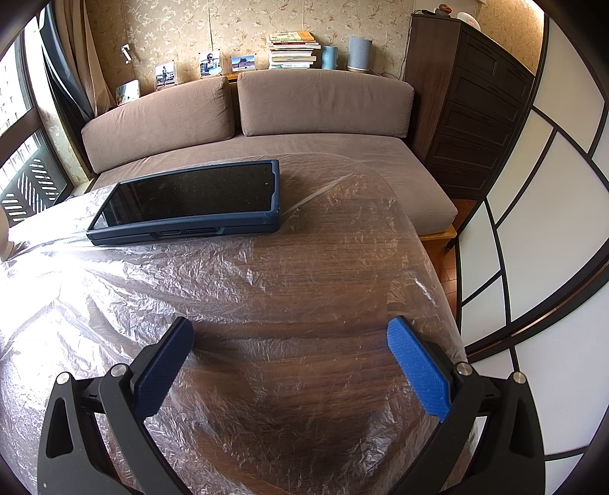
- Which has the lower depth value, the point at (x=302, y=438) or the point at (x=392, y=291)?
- the point at (x=302, y=438)
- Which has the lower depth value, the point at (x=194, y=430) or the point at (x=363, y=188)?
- the point at (x=194, y=430)
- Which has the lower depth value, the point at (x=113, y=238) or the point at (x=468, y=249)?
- the point at (x=113, y=238)
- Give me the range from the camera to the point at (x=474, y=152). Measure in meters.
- 1.043 m
